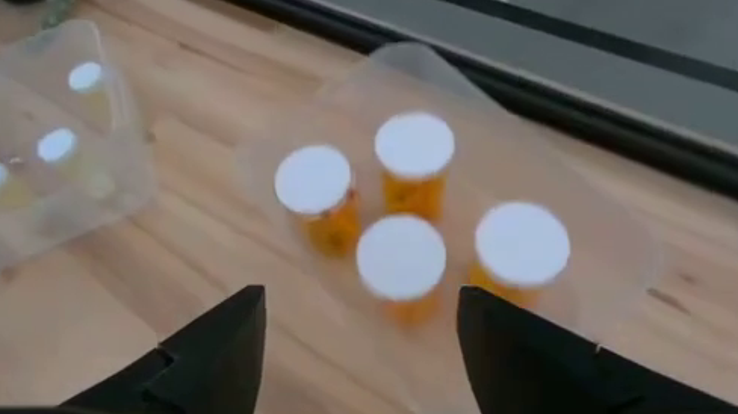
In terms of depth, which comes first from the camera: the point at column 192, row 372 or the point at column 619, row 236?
the point at column 192, row 372

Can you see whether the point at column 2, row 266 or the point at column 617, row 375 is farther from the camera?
the point at column 2, row 266

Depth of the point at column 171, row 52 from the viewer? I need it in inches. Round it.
18 inches

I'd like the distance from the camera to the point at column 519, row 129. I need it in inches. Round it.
15 inches

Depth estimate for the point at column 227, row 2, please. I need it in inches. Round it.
20 inches

